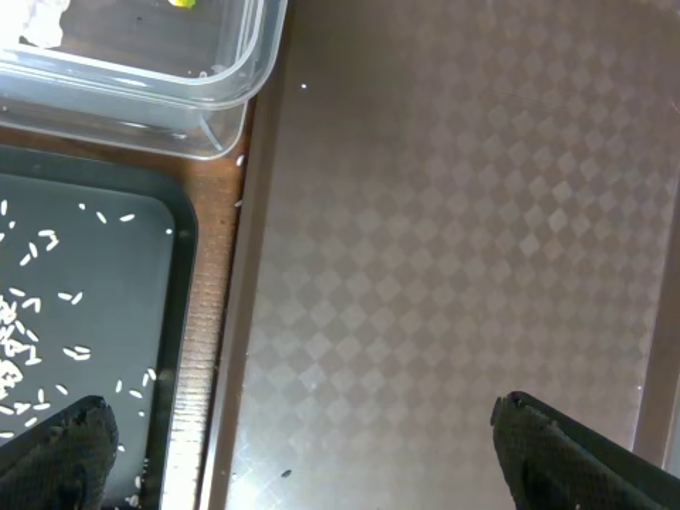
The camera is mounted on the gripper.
Of the two, the surface at column 438, row 92 and the surface at column 30, row 259, the farther is the surface at column 438, row 92.
Going straight from the surface at column 30, row 259 to the surface at column 438, row 92 covers 23.0 cm.
Checking the surface at column 94, row 292 against the surface at column 488, row 146, the one with less depth is the surface at column 94, row 292.
